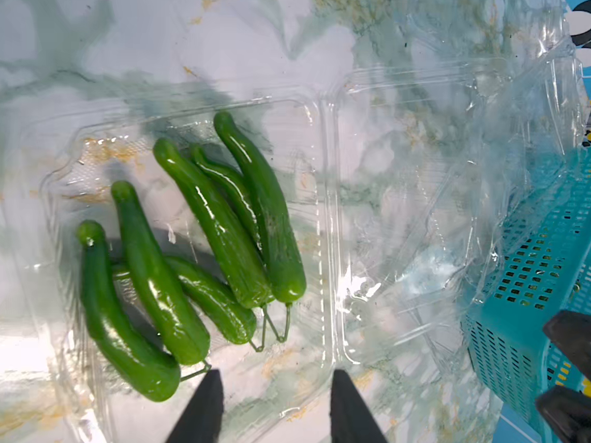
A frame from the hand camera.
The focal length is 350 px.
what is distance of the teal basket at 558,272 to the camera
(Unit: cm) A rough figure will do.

Estimated at 37cm.

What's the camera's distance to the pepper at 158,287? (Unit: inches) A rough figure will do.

Roughly 7in from the viewpoint.

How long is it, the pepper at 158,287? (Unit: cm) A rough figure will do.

Somewhere around 10cm.

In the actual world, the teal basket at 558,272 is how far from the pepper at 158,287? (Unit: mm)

My estimate is 420mm.

